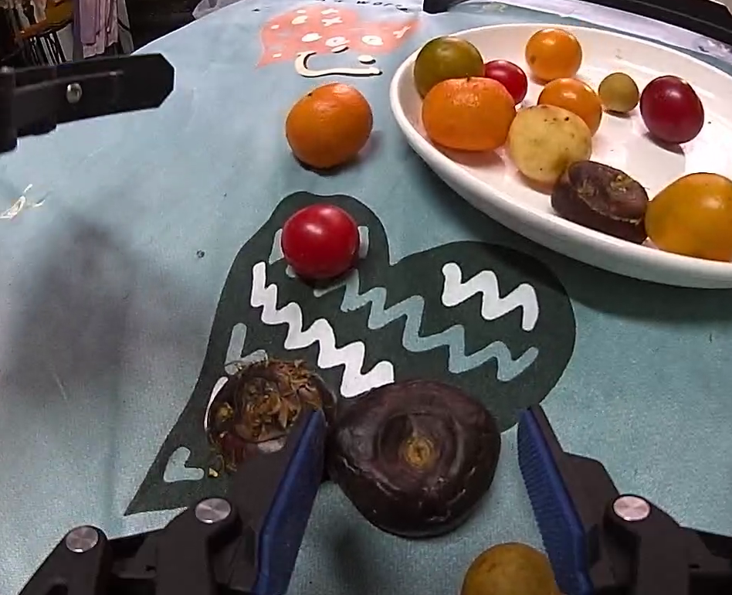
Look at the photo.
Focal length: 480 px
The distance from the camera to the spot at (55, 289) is 0.211 m.
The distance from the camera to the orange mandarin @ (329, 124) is 0.220 m.
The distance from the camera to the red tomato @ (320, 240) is 0.178 m.
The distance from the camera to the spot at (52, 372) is 0.176 m.
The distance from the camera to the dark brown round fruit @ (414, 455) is 0.119 m.
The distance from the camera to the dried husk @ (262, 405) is 0.132 m.
